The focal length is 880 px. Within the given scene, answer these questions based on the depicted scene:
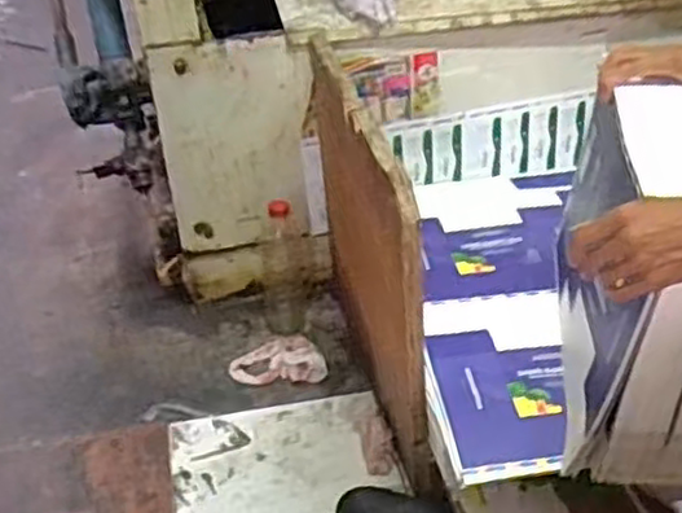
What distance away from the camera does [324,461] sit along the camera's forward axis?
1171 mm

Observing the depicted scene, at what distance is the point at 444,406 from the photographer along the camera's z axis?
98.8 cm

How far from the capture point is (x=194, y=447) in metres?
1.210

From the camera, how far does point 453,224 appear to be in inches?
52.72

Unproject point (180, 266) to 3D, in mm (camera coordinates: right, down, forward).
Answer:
(-261, 18, 1469)

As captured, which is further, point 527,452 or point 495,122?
point 495,122

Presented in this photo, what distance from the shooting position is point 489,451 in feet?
3.071

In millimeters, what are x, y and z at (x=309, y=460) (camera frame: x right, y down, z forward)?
(-41, 275, 1175)

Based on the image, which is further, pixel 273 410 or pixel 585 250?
pixel 273 410

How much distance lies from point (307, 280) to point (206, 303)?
17.0cm

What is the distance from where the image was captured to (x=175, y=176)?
1364 mm

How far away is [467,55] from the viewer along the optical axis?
4.466 ft

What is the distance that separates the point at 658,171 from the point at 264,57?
629 mm

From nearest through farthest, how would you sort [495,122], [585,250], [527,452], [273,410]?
[585,250]
[527,452]
[273,410]
[495,122]

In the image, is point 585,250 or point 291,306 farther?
point 291,306

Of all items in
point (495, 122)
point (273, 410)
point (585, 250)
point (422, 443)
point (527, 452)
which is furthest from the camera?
point (495, 122)

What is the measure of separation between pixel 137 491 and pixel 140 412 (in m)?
0.158

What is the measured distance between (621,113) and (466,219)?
0.420 metres

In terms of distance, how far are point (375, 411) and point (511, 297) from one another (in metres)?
0.251

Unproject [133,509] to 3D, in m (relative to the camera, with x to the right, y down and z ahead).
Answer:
(-0.263, 0.324, 1.124)

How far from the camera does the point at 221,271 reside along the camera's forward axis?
1459 millimetres

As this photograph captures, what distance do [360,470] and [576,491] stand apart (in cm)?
29.8

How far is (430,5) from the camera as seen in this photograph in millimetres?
1337
